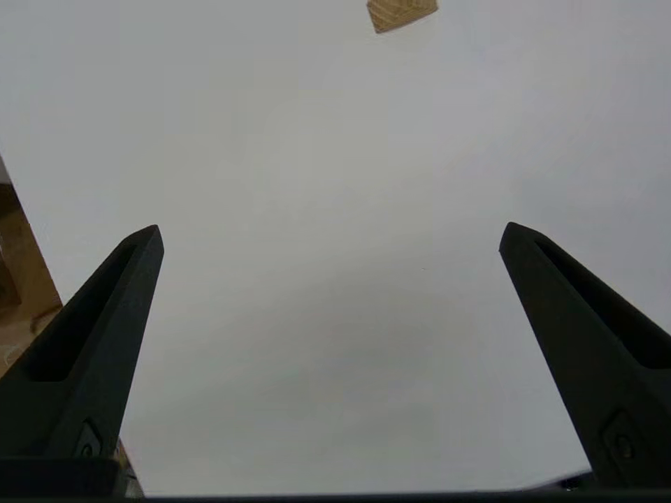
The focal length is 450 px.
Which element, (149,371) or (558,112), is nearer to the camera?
(558,112)

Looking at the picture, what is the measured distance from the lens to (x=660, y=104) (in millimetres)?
341

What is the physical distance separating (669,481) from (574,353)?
0.027 m

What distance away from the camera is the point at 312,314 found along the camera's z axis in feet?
1.184

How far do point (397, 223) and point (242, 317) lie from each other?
14.5 centimetres

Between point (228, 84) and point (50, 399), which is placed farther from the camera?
point (228, 84)

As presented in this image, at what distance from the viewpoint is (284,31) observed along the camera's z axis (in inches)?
13.61

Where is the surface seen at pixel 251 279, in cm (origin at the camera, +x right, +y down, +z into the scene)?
(-6.8, 2.3, 36.1)

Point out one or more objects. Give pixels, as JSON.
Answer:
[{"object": "small triangular block", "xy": [402, 13]}]

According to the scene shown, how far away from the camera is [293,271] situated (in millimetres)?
359

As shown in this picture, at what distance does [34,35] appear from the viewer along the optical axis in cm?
35.2

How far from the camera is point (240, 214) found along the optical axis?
0.357 meters

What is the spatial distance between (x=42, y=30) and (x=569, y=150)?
0.425 m

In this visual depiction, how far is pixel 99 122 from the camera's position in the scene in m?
0.355

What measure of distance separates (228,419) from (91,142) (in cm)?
25.6

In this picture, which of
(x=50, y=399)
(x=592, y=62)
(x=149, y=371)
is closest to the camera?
(x=50, y=399)

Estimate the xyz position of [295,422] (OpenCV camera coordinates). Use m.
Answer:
(-0.034, 0.141, 0.368)

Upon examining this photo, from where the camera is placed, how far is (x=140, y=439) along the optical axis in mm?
374
